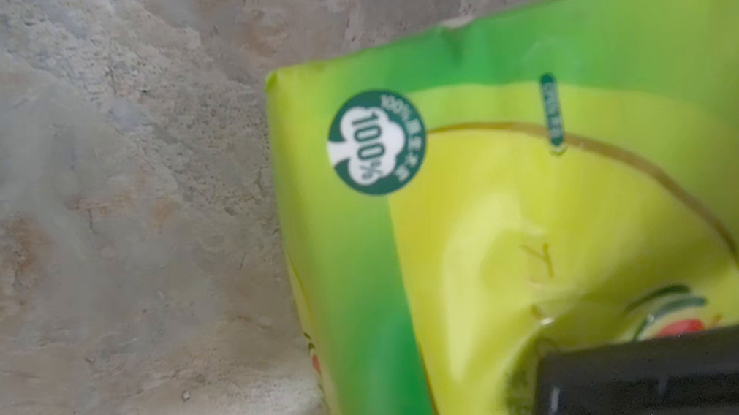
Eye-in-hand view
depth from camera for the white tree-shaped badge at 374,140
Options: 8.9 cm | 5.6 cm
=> 8.9 cm
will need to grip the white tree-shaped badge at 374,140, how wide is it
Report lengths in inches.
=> 0.7 in
